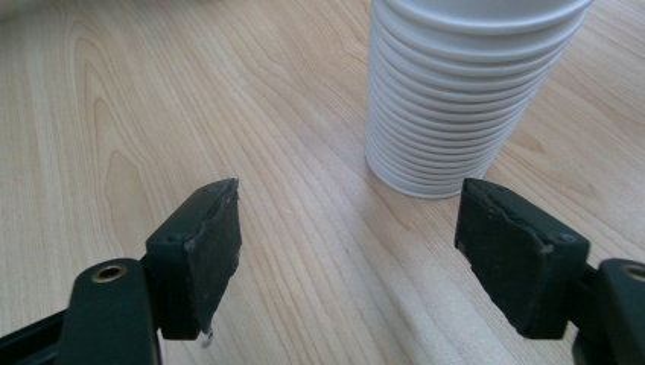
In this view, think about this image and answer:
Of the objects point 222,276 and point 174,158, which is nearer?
point 222,276

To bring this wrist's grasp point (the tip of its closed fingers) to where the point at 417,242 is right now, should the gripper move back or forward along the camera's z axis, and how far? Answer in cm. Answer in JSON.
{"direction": "forward", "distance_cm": 5.8}

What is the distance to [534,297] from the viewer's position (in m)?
0.070

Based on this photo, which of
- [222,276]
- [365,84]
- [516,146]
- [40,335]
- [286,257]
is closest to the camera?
[40,335]

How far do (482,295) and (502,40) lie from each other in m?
0.114

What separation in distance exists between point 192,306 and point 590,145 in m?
0.225

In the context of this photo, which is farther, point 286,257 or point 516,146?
point 516,146

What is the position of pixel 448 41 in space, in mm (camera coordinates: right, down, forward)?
(39, -43, 100)

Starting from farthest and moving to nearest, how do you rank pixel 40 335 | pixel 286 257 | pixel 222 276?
pixel 286 257 > pixel 222 276 > pixel 40 335

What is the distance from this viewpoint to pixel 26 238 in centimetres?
19.2

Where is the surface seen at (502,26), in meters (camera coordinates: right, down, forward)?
(0.052, -0.044, 0.093)

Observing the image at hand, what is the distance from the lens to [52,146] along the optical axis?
0.226 m

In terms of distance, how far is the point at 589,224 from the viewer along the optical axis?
0.167 metres

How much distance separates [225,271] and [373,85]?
102mm

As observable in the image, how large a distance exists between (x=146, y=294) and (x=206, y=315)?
18 mm

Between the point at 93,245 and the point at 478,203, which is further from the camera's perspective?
the point at 93,245

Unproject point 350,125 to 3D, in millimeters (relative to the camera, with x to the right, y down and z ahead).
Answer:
(19, -37, 212)

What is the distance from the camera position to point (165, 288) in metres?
0.068

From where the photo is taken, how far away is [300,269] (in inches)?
6.63

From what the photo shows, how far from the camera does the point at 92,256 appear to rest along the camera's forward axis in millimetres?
183

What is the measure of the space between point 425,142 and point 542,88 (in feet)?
0.430

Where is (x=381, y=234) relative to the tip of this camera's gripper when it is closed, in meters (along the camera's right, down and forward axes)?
(0.023, 0.019, 0.062)

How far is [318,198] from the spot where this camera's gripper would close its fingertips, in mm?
76

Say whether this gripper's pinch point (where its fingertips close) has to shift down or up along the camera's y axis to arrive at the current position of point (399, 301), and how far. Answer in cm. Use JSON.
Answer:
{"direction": "down", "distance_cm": 4.8}

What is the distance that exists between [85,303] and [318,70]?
0.213m

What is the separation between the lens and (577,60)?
8.82 inches

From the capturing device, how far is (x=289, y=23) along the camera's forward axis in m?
0.272
